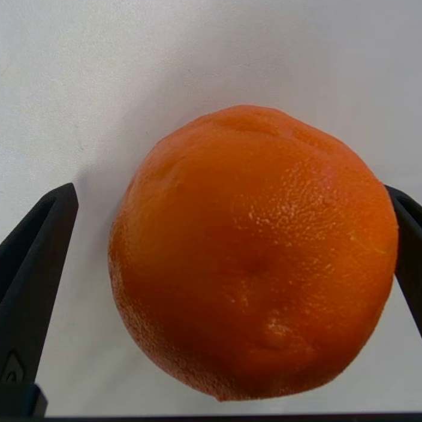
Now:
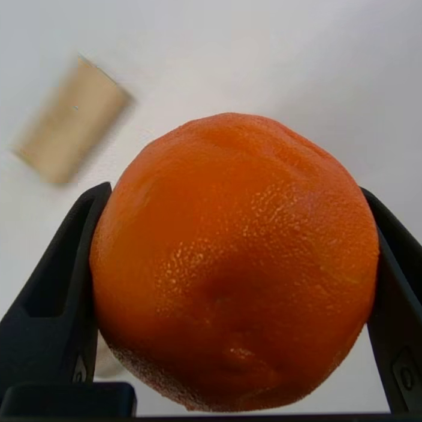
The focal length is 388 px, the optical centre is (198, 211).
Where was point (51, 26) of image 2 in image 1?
out of view
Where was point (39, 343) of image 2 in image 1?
on the gripper
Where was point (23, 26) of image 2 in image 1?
out of view
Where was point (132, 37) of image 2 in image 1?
out of view
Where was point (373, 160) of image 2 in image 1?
[315, 24]
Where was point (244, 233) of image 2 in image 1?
moved
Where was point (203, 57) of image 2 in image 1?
out of view
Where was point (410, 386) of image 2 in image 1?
on the gripper
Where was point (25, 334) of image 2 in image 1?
on the gripper
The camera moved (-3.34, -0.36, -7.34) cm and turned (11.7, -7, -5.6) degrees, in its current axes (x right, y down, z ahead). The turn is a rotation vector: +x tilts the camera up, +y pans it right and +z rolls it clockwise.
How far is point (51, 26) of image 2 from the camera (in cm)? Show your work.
Same point in image 1: out of view, so can't triangulate
Depth ≈ 20.1 cm
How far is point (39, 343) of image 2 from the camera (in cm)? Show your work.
Same point in image 1: it moves with the camera, so can't triangulate
Depth ≈ 6.9 cm
